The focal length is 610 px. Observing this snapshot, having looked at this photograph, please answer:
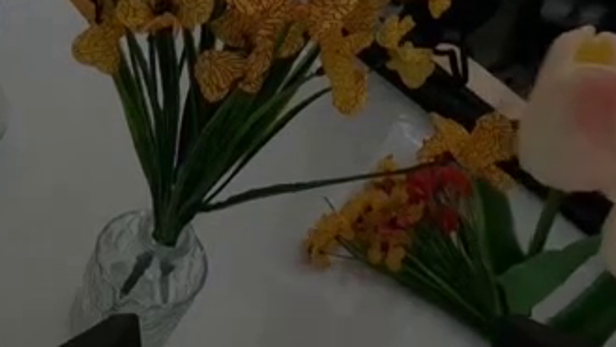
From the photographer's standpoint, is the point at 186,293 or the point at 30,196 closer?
the point at 186,293

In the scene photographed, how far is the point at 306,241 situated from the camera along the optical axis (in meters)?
0.493

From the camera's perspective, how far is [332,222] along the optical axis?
0.503m

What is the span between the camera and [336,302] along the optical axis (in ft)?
1.565

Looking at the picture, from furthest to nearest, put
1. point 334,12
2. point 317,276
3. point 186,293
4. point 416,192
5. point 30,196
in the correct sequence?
point 416,192 → point 317,276 → point 30,196 → point 186,293 → point 334,12

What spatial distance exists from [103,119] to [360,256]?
9.40 inches

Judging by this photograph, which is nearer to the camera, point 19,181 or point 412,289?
point 19,181

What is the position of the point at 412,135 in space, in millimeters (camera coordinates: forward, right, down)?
(677, 112, -39)

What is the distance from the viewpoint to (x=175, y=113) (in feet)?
0.712

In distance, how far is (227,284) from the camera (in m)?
0.440

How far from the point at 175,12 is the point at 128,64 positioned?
0.112 feet

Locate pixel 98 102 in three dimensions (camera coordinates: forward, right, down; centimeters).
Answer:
(49.4, -17.3, -5.8)

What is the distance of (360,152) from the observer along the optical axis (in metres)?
0.614

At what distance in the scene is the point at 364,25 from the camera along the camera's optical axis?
0.654 feet

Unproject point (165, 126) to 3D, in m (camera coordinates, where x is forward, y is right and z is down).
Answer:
(0.220, -0.052, -0.017)

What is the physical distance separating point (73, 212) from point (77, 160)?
49mm

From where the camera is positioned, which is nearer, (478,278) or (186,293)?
(186,293)

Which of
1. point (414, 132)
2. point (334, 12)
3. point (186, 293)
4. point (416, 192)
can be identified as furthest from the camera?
point (414, 132)

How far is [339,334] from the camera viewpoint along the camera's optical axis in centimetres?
45.9

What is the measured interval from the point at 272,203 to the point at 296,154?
0.226 ft

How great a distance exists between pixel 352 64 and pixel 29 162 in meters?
0.317

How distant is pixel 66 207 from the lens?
0.416 m

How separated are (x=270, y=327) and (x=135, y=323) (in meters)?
0.343
